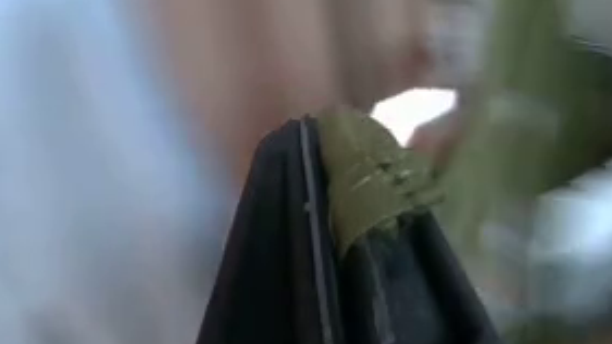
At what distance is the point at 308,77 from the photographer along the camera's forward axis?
1.144 meters

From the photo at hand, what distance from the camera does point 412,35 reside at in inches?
51.05

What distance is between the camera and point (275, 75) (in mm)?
1090

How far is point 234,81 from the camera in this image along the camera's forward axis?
104.1 cm

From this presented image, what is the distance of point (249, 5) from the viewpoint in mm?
996

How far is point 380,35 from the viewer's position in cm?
123.1

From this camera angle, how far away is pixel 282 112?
1.145 meters

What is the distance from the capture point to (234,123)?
1.078 m

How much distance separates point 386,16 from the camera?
1.223 metres
